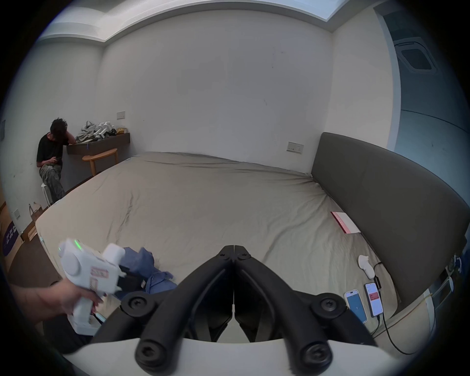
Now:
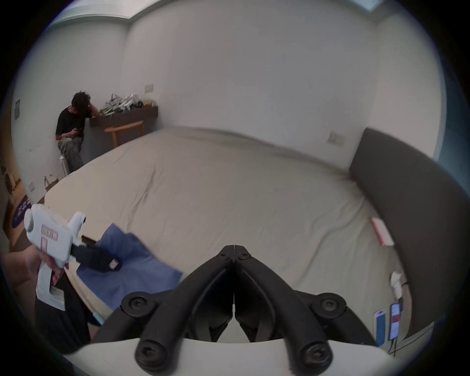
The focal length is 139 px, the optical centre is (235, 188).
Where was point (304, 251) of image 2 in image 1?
[260, 248]
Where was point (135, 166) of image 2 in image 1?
[115, 193]
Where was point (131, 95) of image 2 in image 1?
[105, 123]
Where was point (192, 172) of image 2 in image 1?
[164, 195]
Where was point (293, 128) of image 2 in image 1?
[254, 144]
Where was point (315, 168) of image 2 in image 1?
[276, 177]
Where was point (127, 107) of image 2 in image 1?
[101, 135]
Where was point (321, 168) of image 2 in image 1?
[282, 176]
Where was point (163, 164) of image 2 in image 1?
[139, 190]
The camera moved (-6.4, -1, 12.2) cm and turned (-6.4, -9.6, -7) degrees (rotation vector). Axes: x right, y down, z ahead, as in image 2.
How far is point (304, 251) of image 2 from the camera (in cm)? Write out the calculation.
Same point in image 1: (260, 248)
Lens distortion: too large to triangulate
Estimated depth ~ 37.8 cm
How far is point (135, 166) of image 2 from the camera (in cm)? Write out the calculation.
Same point in image 1: (115, 193)
Lens distortion: too large to triangulate
Estimated depth ~ 62.7 cm
